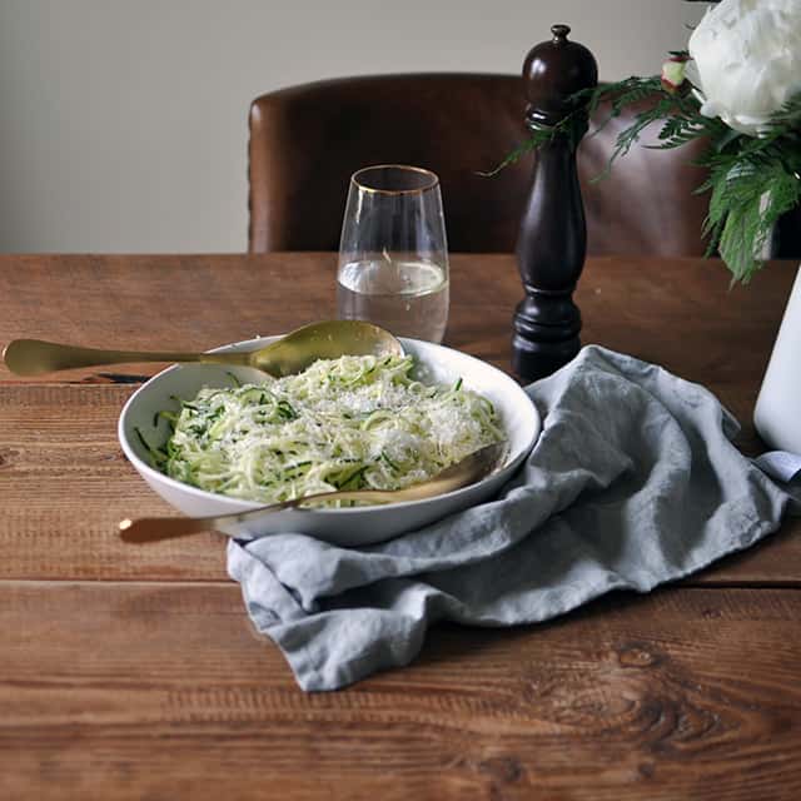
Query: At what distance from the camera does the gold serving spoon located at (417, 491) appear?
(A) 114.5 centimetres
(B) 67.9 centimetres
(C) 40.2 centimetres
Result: A
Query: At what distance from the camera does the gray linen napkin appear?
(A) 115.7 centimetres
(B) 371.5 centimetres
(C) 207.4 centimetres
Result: A
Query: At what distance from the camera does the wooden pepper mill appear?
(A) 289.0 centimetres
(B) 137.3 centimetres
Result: B
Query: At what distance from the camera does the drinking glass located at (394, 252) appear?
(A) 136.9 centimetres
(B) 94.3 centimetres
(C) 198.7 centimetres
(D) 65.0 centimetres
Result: A
